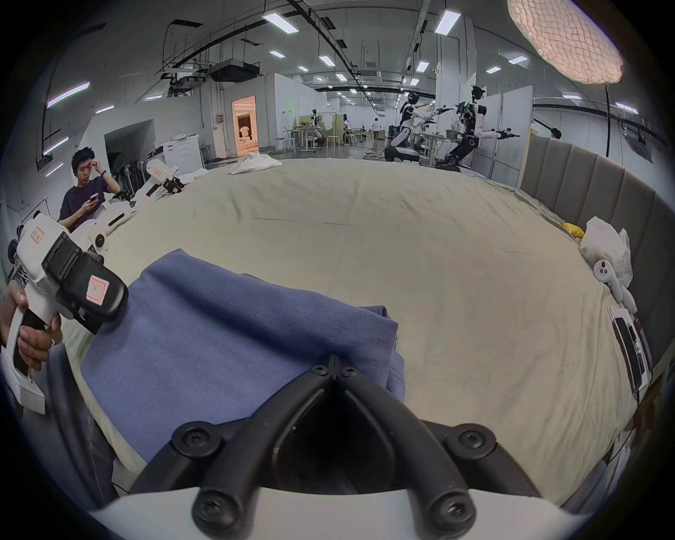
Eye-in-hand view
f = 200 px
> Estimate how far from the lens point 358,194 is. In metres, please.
Maybe 0.412 metres.
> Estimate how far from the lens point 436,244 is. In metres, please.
Maybe 0.258 metres.
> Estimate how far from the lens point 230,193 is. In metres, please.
Maybe 0.457 metres.
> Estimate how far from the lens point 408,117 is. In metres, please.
Maybe 2.893 metres.
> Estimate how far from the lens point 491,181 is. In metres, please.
Maybe 0.758 metres.
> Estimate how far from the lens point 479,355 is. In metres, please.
Maybe 0.129 metres.
